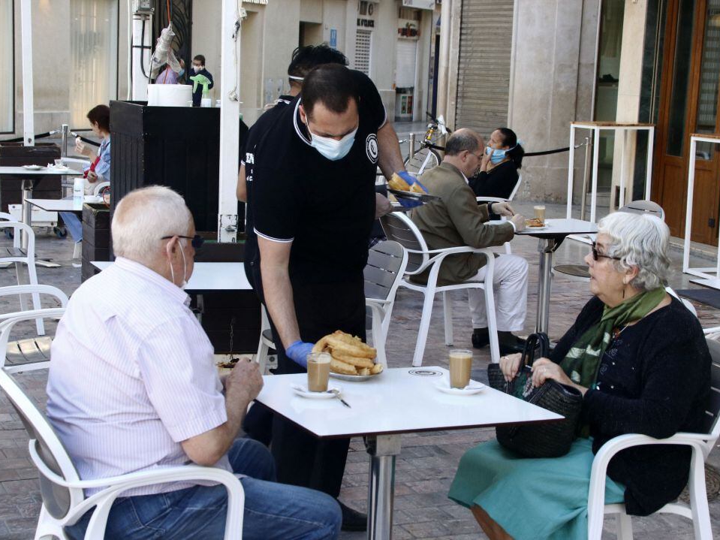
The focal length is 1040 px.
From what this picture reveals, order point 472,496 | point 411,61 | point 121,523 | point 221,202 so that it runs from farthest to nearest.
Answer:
point 411,61 > point 221,202 > point 472,496 > point 121,523

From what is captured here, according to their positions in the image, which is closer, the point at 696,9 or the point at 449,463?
the point at 449,463

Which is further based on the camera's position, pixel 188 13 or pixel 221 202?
pixel 188 13

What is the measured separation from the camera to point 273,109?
4364 mm

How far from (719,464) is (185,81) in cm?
2050

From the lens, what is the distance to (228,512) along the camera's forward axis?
269 centimetres

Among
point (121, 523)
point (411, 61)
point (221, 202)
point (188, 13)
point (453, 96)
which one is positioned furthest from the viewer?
point (411, 61)

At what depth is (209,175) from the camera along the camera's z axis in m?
6.44

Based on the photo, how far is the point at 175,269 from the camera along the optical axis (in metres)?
2.76

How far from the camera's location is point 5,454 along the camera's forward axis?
473 cm

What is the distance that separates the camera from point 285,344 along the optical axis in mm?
3512

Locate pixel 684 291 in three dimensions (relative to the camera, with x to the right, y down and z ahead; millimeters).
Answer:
(1809, 117, 5812)

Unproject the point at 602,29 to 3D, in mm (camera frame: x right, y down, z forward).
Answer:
(3345, -3314, 14374)

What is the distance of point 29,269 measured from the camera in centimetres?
701

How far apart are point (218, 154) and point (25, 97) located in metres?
5.22

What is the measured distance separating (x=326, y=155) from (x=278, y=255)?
39 cm

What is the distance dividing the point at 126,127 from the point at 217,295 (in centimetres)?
168

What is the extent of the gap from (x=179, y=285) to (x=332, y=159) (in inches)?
39.3

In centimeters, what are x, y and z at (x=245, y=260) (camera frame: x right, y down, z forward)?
(-46, -4, 418)

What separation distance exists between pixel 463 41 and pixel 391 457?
14.5 meters

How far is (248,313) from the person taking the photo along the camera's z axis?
217 inches

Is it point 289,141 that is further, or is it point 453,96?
point 453,96

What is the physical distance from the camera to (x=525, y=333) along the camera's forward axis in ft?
25.3
